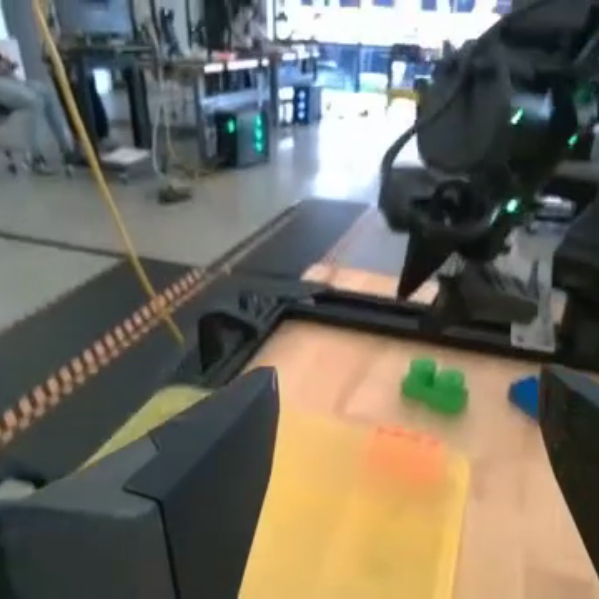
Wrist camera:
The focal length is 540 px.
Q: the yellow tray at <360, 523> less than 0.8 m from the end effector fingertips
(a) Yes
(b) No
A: (a) Yes
